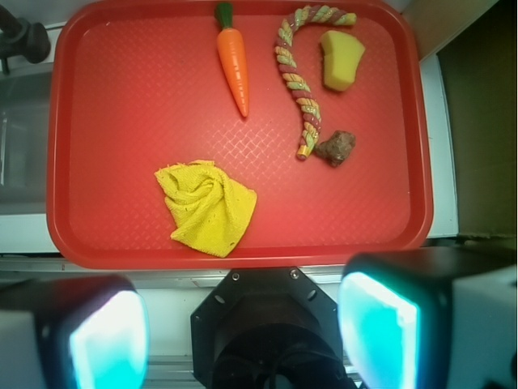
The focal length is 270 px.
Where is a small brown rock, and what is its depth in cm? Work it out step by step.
Location: (337, 146)
Opposite edges: (325, 161), (344, 131)
Span in pixels = sqrt((344 - 325)^2 + (161 - 131)^2) = 36 px
Real span ≈ 3.5 cm
Distance from the camera = focal length * real span / span in pixels = 270 * 3.5 / 36 = 26.2 cm
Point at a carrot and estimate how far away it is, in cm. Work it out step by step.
Location: (233, 59)
Opposite edges: (221, 61), (245, 57)
Span in pixels = sqrt((245 - 221)^2 + (61 - 57)^2) = 24 px
Real span ≈ 2.6 cm
Distance from the camera = focal length * real span / span in pixels = 270 * 2.6 / 24 = 29.2 cm
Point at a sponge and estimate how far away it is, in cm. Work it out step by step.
Location: (340, 61)
Opposite edges: (327, 88), (346, 33)
Span in pixels = sqrt((346 - 327)^2 + (88 - 33)^2) = 58 px
Real span ≈ 5.9 cm
Distance from the camera = focal length * real span / span in pixels = 270 * 5.9 / 58 = 27.5 cm
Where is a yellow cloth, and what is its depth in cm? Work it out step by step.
Location: (206, 207)
Opposite edges: (158, 184), (248, 226)
Span in pixels = sqrt((248 - 158)^2 + (226 - 184)^2) = 99 px
Real span ≈ 10.2 cm
Distance from the camera = focal length * real span / span in pixels = 270 * 10.2 / 99 = 27.8 cm
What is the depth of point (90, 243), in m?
0.278
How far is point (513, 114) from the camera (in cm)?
22.3
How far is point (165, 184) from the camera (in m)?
0.275
